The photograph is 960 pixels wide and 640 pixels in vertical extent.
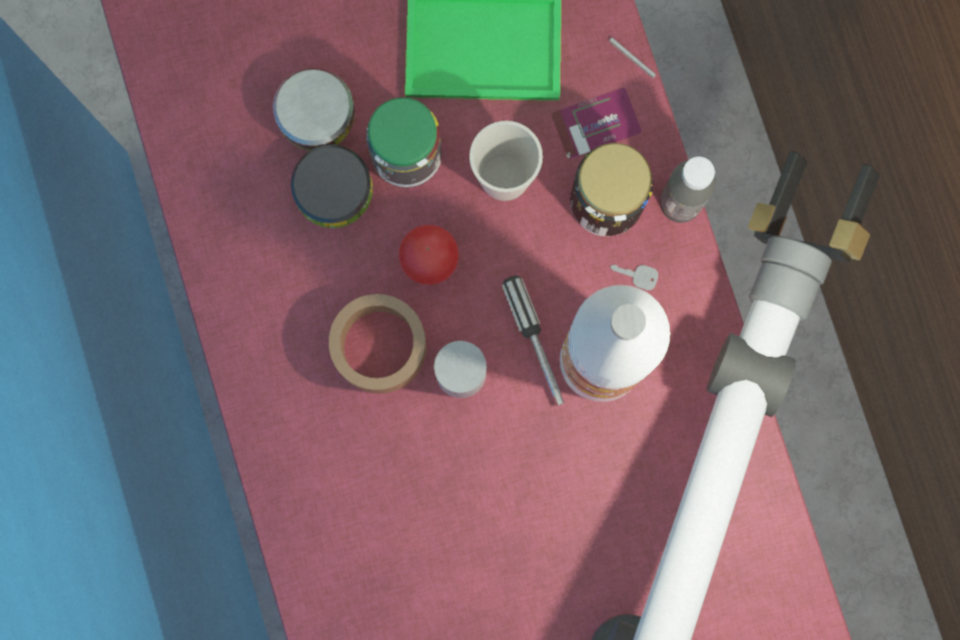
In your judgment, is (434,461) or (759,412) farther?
(434,461)

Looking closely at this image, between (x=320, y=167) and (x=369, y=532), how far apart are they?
0.387 metres

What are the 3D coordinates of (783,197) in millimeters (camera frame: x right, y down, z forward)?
(307, -124, 1565)

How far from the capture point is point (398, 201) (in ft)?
5.459

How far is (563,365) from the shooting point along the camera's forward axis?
159.6 cm

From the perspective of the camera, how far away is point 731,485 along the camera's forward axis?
145.1cm

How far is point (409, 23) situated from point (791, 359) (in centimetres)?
55.0

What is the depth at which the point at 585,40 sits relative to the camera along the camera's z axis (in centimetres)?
168.8

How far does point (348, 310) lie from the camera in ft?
5.249

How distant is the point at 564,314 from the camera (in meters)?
1.647

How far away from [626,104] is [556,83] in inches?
3.14

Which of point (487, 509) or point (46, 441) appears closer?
point (46, 441)

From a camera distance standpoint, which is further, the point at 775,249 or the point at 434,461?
the point at 434,461

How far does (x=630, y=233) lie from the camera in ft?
5.443

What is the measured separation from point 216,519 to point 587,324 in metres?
1.088

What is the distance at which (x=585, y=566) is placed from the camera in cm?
161.2

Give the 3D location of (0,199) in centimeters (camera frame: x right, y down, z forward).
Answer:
(-49.7, -12.5, 160.4)

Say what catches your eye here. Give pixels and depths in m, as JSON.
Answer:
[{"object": "bottle", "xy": [688, 190], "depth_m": 1.543}, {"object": "cup", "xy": [505, 159], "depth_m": 1.666}]
